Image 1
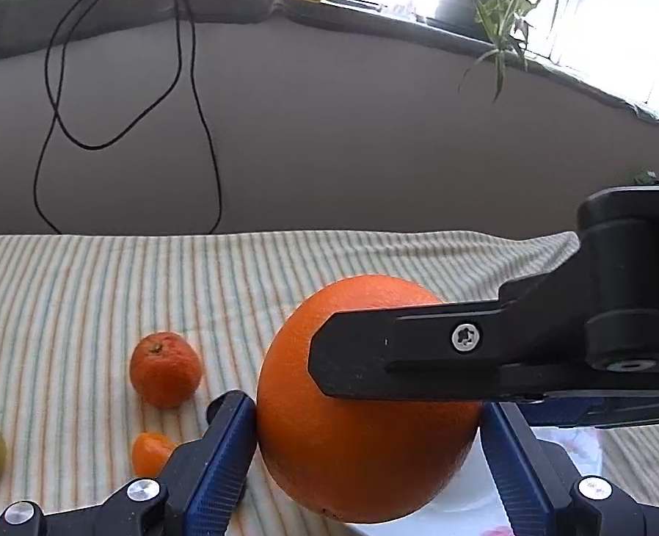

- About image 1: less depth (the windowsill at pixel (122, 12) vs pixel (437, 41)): The windowsill at pixel (122, 12)
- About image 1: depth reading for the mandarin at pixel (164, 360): 212 mm
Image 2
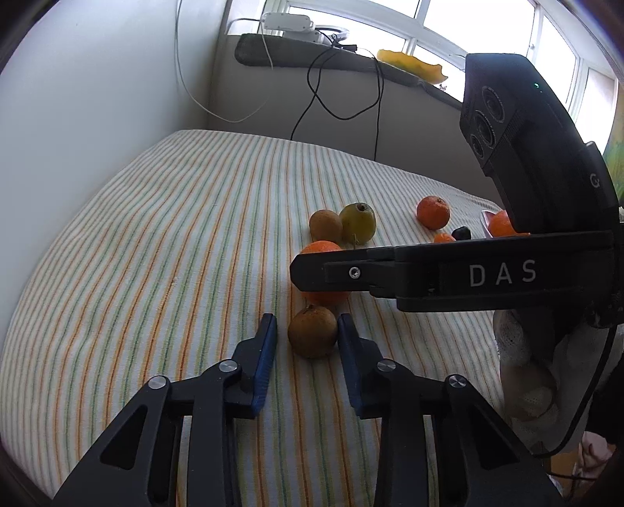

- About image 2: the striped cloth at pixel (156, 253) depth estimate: 138 mm
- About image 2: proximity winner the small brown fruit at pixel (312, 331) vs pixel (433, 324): The small brown fruit at pixel (312, 331)
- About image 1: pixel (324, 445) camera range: 97 mm
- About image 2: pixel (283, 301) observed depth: 138 mm
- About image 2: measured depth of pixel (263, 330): 106 mm
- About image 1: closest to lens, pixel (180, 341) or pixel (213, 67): Pixel (180, 341)
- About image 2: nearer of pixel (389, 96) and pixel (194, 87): Pixel (194, 87)
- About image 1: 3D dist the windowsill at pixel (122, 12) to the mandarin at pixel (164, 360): 404 mm
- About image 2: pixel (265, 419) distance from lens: 88 mm
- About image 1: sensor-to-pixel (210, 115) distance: 507 mm
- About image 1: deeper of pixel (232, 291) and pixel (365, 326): Pixel (232, 291)
